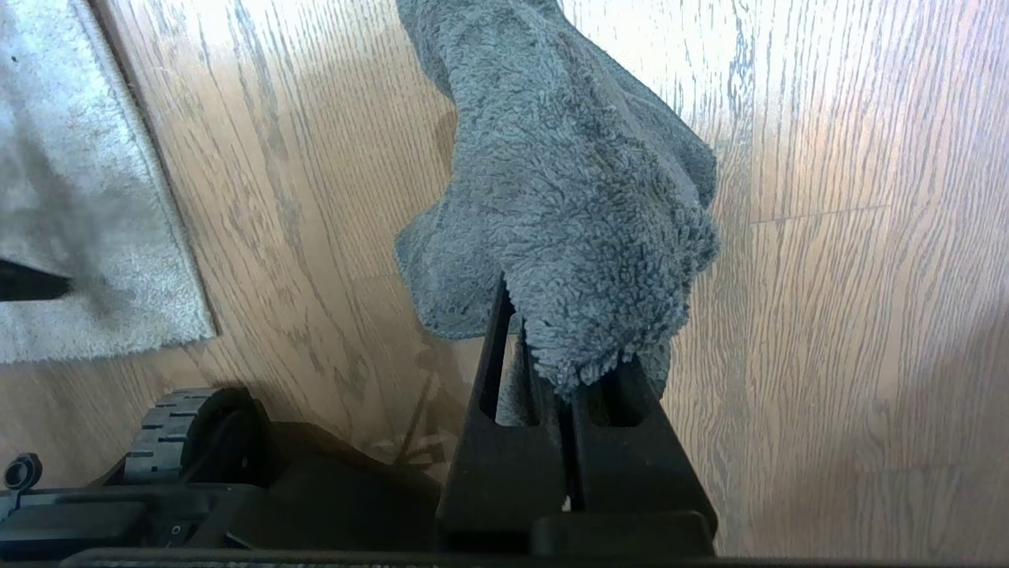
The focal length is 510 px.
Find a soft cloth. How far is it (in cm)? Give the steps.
Position in the image: (89, 219)
Edges: (106, 44), (106, 355)
Apparent size = 355 - 44 = 311 px
Physical size ≈ 28.4 cm
Distance = focal length × physical size / apparent size = 510 × 28.4 / 311 = 46.6 cm
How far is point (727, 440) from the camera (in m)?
0.557
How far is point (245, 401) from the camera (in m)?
0.520
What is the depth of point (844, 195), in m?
0.455
